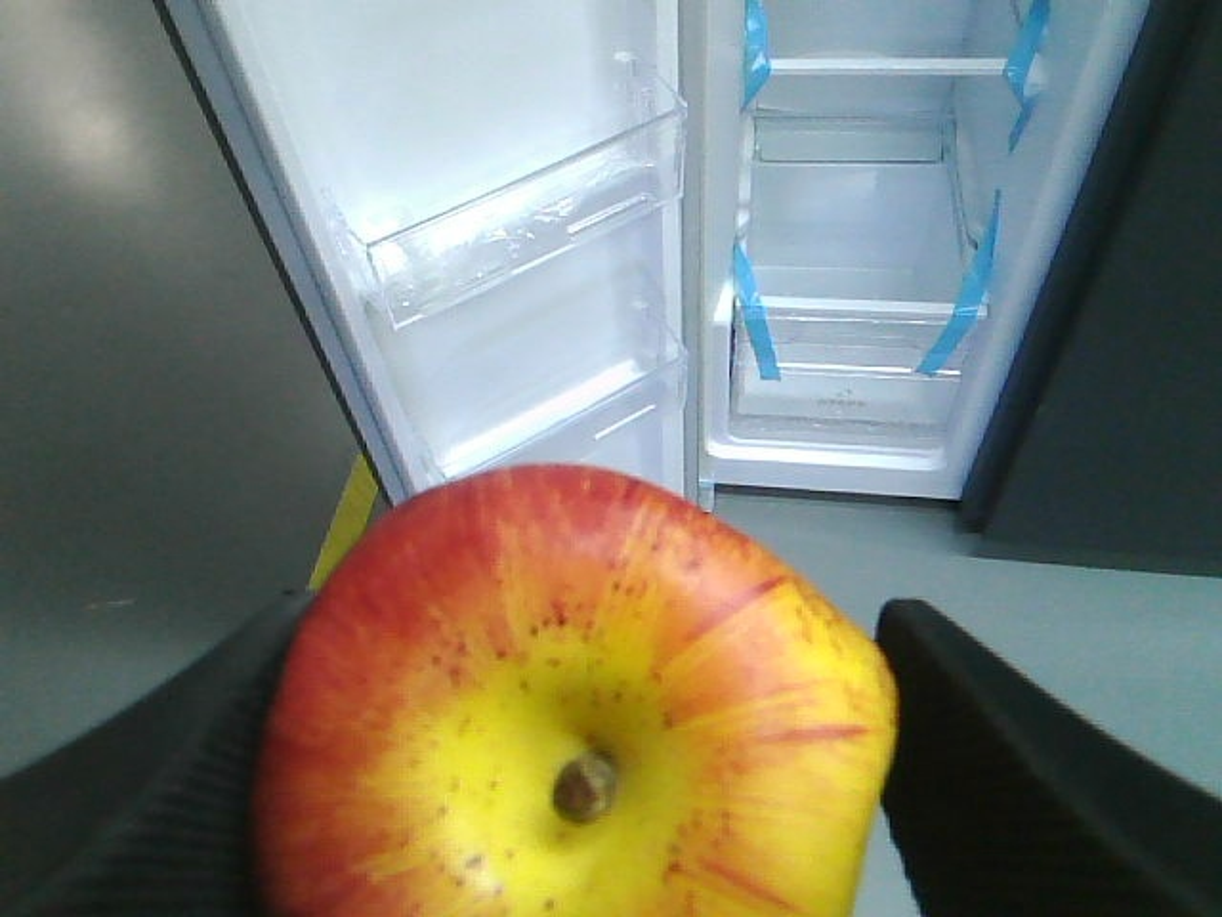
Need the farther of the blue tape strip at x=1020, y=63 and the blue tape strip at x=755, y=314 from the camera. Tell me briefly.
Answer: Farther: the blue tape strip at x=755, y=314
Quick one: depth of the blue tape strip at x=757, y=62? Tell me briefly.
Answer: Close to 98.0 cm.
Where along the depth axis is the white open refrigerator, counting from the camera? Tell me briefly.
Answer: 92.3 cm or so.
